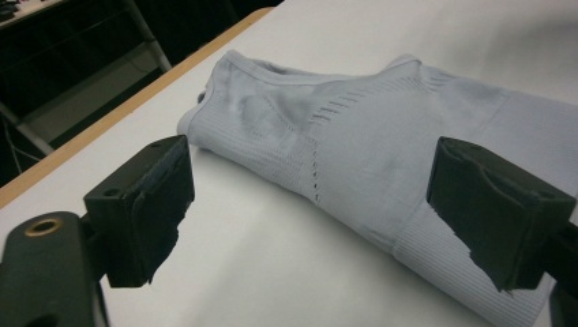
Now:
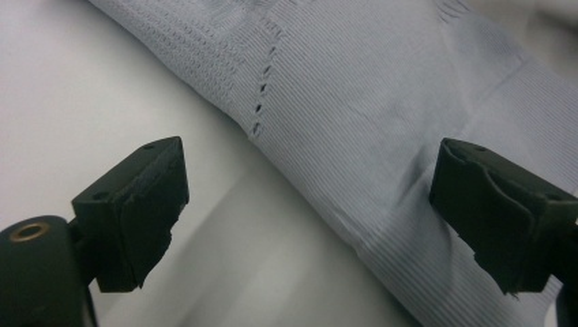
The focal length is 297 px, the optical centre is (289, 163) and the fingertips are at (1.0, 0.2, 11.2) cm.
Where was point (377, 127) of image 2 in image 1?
[383, 178]
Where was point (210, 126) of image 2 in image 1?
[294, 205]
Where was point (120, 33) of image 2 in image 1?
[234, 165]
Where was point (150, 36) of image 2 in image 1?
[251, 163]
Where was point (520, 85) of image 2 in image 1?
[509, 114]
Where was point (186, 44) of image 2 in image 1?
[270, 162]
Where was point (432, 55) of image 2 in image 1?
[412, 123]
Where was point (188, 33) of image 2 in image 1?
[270, 156]
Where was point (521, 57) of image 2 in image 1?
[504, 94]
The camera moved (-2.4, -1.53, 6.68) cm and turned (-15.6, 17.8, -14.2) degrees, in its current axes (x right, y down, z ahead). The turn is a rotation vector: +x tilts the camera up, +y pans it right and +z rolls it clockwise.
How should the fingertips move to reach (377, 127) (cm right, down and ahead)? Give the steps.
In image 1: (383, 178)
Lens distortion: small
With the camera's turn undone = (383, 178) rotated by (15.6, -17.8, 14.2) degrees = (292, 108)
Parallax in x = 292 - 377 = -85 px
Pixels from centre = 292 - 289 = 3 px
Depth = (focal length × move right - pixels from centre × move ahead) / parallax = (297 × (-2.4) - 3 × 6.68) / (-85) = (-712.8 - 20.04) / (-85) = -732.84 / (-85) = 8.6 cm
Right of the camera = (x - centre x) × depth / focal length = (377 - 289) × 8.6 / 297 = 2.5 cm
Down from the camera = (y - centre y) × depth / focal length = (127 - 163) × 8.6 / 297 = -1.0 cm
From the fingertips = (right, down, depth) - fingertips = (2.5, -1.0, 8.6) - (1.0, 0.2, 11.2) = (1.5, -1.2, -2.6) cm
Is that point where the fingertips would close? no
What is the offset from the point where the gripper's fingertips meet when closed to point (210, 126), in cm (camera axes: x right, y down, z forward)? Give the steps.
In image 1: (294, 205)
Lens distortion: small, but the shift is too small to rely on once the turn is undone
Depth by eye ≈ 13.4 cm
Right of the camera = (x - centre x) × depth / focal length = (210 - 289) × 13.4 / 297 = -3.6 cm
Down from the camera = (y - centre y) × depth / focal length = (126 - 163) × 13.4 / 297 = -1.7 cm
From the fingertips = (right, down, depth) - fingertips = (-3.6, -1.7, 13.4) - (1.0, 0.2, 11.2) = (-4.6, -1.9, 2.2) cm
Is that point where the fingertips would close? no
